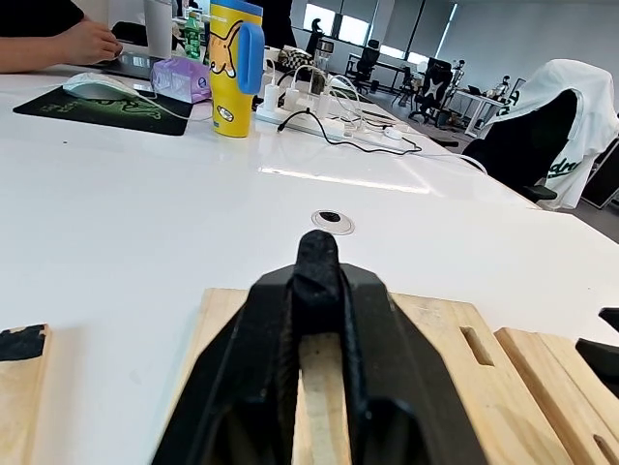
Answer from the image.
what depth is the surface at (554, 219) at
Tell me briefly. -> The distance from the camera to the surface at (554, 219) is 548 mm.
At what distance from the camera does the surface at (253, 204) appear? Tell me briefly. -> From the viewpoint of this photo, the surface at (253, 204) is 337 mm away.
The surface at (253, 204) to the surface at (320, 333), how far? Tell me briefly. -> The distance of the surface at (253, 204) from the surface at (320, 333) is about 280 mm.
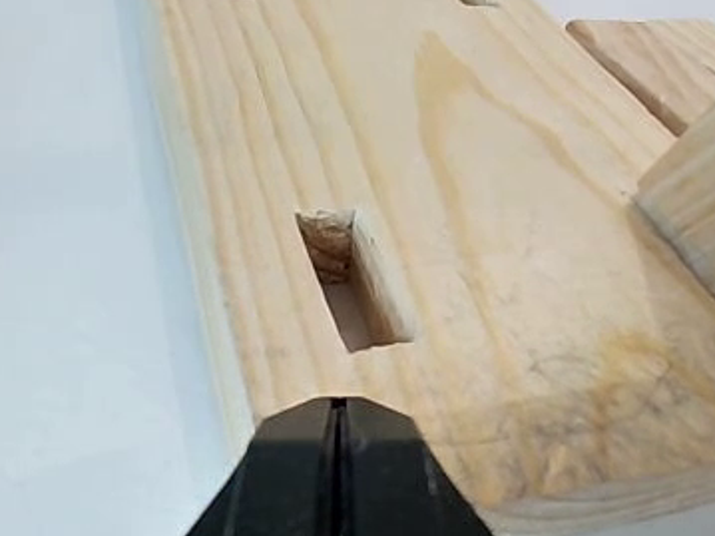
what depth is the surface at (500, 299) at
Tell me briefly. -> The distance from the camera to the surface at (500, 299) is 118 mm.
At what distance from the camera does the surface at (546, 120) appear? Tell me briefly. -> From the viewpoint of this photo, the surface at (546, 120) is 174 mm away.
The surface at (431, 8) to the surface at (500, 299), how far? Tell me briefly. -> The distance of the surface at (431, 8) from the surface at (500, 299) is about 127 mm.
